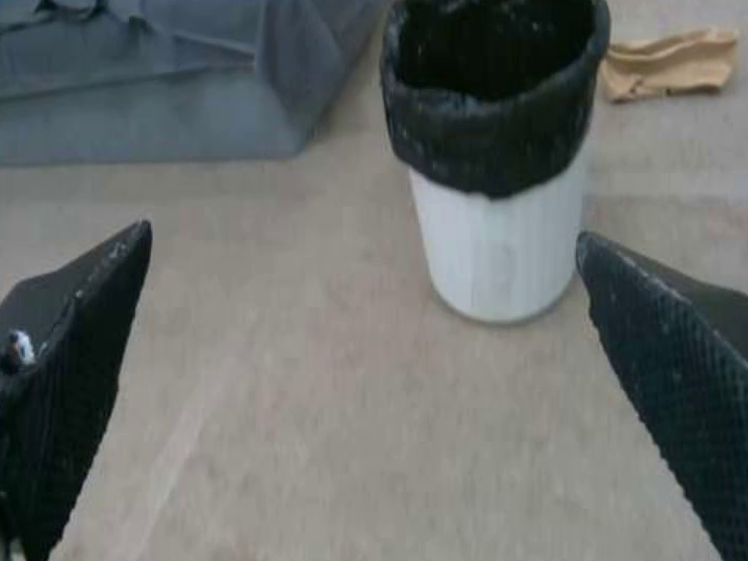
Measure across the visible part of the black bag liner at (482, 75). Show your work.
Actual size: about 23.0 cm
Edge pixels: (383, 54), (592, 100)
Size in pixels = sqrt((592 - 383)^2 + (100 - 54)^2) = 214 px
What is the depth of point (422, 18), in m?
0.66
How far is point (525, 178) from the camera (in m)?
0.53
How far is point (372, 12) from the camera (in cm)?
126.1
